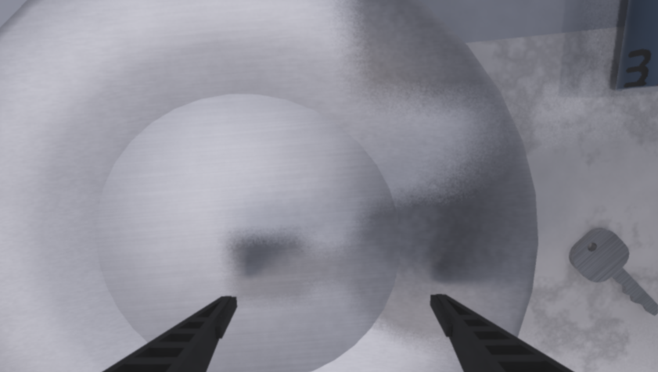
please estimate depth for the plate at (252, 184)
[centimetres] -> 13.9 centimetres
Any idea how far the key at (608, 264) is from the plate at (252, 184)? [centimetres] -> 15.5 centimetres
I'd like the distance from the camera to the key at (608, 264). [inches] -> 5.8 inches
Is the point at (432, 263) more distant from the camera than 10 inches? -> No
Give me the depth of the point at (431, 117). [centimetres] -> 12.5 centimetres
